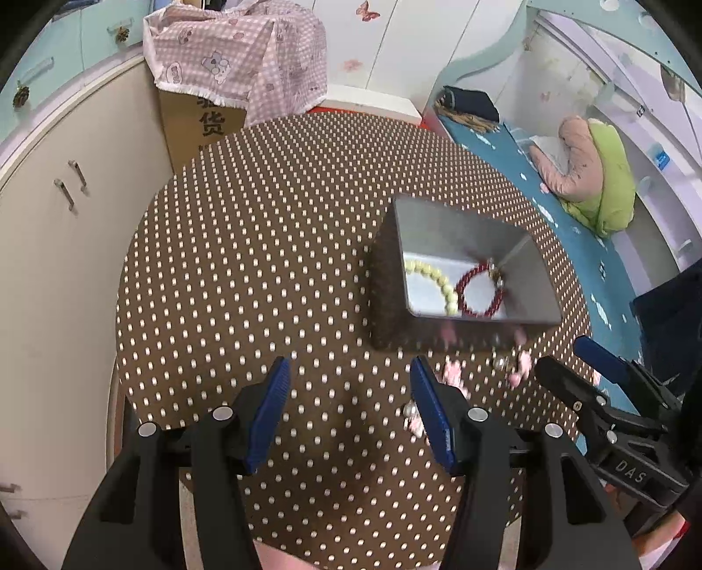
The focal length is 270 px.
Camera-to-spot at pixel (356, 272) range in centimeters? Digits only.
23
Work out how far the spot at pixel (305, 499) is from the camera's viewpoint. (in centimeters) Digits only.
14
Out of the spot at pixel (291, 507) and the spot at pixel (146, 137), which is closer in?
spot at pixel (291, 507)
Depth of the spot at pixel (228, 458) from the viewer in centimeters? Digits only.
6
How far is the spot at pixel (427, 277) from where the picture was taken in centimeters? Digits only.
24
